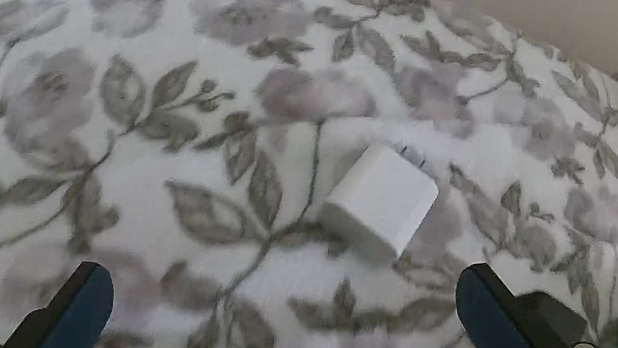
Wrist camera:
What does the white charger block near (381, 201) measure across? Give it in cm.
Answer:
around 4.0 centimeters
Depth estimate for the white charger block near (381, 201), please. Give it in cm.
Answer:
around 17.5 centimeters
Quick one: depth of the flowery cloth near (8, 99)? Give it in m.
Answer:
around 0.204 meters
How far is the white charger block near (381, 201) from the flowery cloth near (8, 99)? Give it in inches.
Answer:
around 8.5 inches
